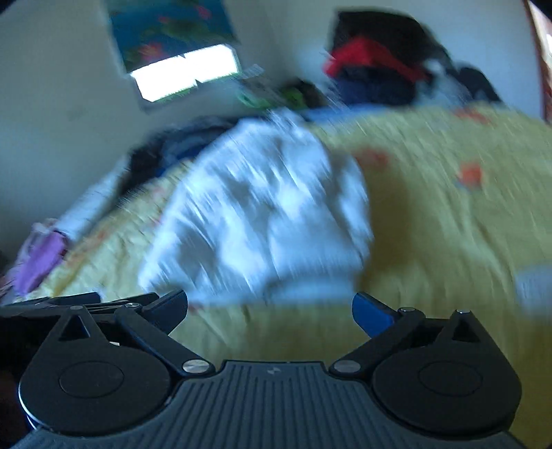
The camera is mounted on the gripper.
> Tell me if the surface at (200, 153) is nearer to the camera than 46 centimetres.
No.
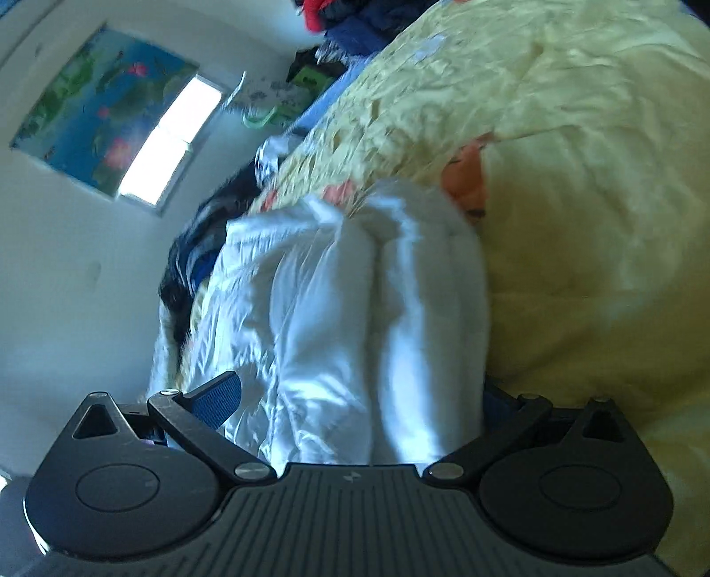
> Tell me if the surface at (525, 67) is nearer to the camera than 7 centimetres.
No.
